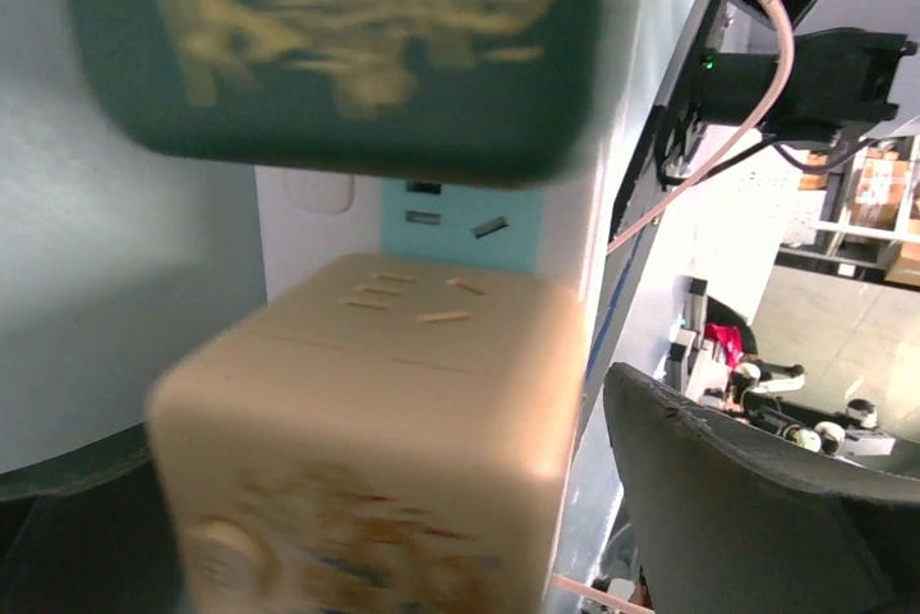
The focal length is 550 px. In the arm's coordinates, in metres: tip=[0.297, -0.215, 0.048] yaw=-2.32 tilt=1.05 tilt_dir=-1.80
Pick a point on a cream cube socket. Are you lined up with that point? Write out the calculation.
Cream cube socket: pixel (360, 427)
Going straight down, the gripper lands at: (323, 337)
Offset right in the picture ≈ -0.065 m, after correcting for the viewing angle (in raw pixels, the point is right of the landing spot)
Offset up in the picture ≈ 0.038 m, after correcting for the viewing angle (in raw pixels, the point is below the landing spot)
Picture right, in the arm's axes = (cos(yaw), sin(yaw)) = (cos(-2.32), sin(-2.32)) = (-0.681, -0.732)
Picture up, in the arm's axes = (-sin(yaw), cos(yaw)) = (0.732, -0.681)
Move = offset right × picture right + offset up × picture up = -0.065 × (-0.681, -0.732) + 0.038 × (0.732, -0.681) = (0.072, 0.022) m
Goal = tip + move = (0.297, -0.215) + (0.072, 0.022) = (0.369, -0.193) m
Distance to move = √(0.072² + 0.022²) = 0.075 m
Lined up (within 0.02 m)? 0.075 ≥ 0.02, so no
